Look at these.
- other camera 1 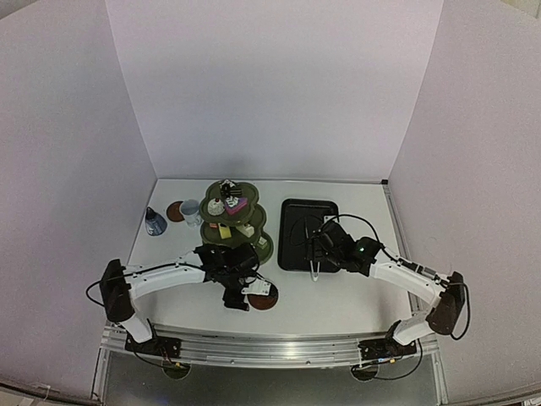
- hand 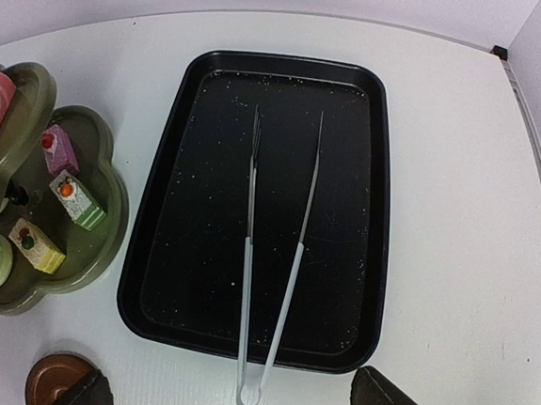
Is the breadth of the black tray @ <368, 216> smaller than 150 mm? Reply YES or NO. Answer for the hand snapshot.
NO
